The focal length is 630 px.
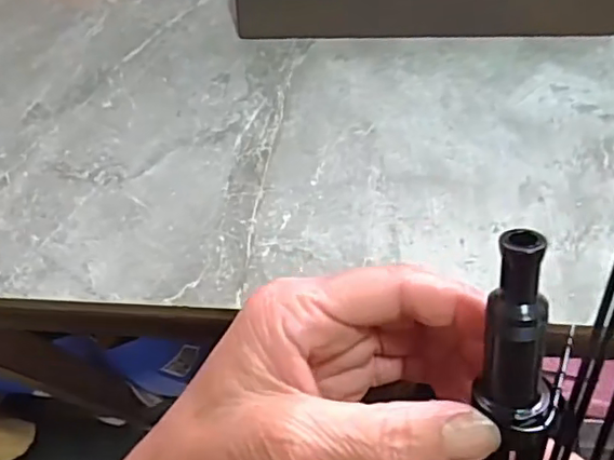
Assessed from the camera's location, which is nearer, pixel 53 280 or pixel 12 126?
pixel 53 280

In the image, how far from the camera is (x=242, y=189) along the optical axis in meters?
0.32

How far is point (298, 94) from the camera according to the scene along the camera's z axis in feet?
1.14

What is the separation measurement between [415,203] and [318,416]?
0.15 meters

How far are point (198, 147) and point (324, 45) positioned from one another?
0.10m

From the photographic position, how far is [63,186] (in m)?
0.33

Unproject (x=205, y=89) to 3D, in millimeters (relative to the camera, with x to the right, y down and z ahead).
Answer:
(-56, -79, 350)

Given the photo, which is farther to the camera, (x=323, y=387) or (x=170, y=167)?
(x=170, y=167)

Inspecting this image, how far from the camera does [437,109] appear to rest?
0.34 metres

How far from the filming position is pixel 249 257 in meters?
0.31

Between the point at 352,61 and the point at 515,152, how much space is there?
104 millimetres

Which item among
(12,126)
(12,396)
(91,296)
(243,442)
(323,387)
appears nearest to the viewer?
(243,442)

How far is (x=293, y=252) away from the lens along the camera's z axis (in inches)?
12.11

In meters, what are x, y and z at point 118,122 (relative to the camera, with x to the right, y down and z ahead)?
(-0.102, -0.059, 0.343)

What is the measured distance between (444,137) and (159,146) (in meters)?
0.15

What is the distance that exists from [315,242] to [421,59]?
126 millimetres

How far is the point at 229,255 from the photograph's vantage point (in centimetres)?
30.8

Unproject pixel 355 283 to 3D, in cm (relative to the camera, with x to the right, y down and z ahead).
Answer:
(1.6, 1.8, 21.1)

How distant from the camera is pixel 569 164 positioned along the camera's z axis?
32.1 centimetres

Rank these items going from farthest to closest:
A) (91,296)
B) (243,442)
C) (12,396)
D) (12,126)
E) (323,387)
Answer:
(12,396), (12,126), (91,296), (323,387), (243,442)

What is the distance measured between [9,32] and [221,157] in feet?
0.51

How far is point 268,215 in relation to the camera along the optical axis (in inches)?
12.44
